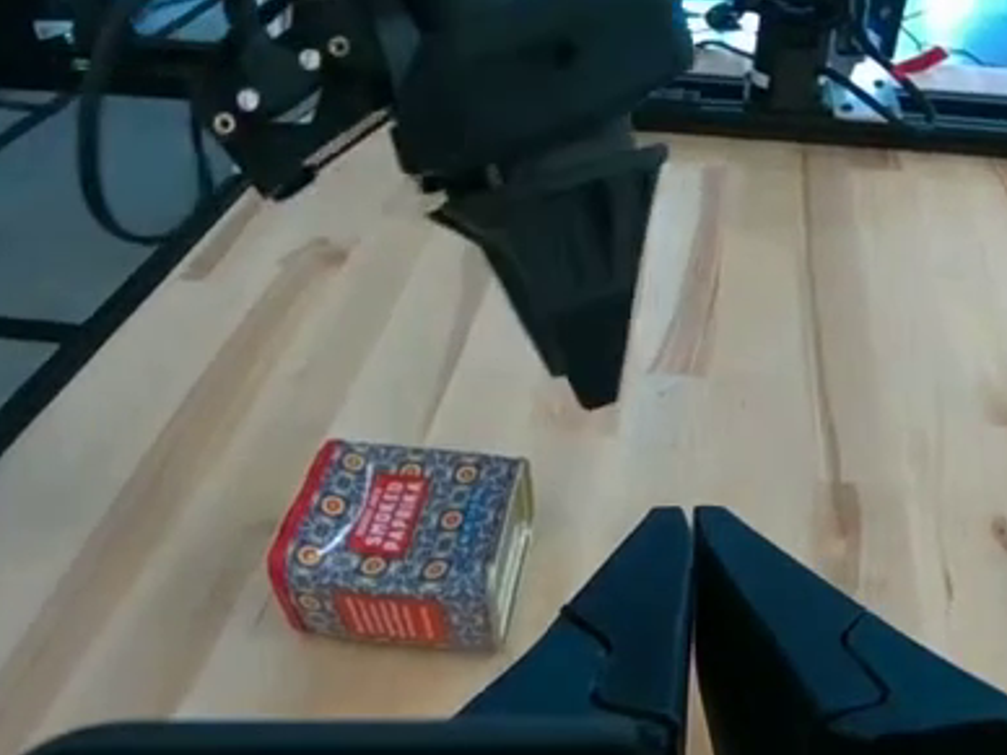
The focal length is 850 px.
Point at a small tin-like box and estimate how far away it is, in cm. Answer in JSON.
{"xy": [398, 553], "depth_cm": 29.5}
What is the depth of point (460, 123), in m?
0.179
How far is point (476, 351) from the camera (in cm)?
44.2
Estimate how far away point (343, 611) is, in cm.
29.6
